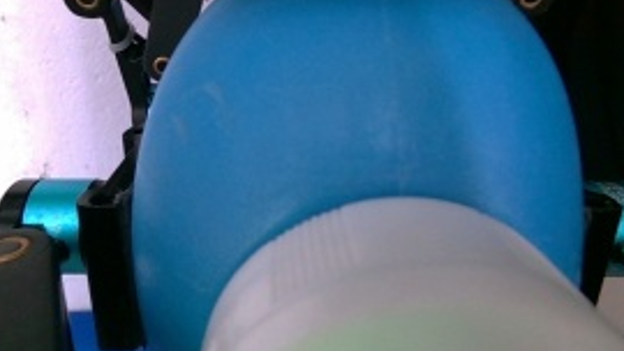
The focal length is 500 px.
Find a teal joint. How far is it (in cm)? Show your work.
Pixel: (54, 197)
Endpoints: (24, 223), (79, 227)
Apparent size = √((79 - 24)² + (227 - 223)²) = 55 px
Physical size ≈ 1.0 cm
Depth = focal length × physical size / apparent size = 500 × 1.0 / 55 = 9.1 cm
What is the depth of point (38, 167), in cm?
28.1
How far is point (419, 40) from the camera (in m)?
0.076
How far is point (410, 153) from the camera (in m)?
0.072
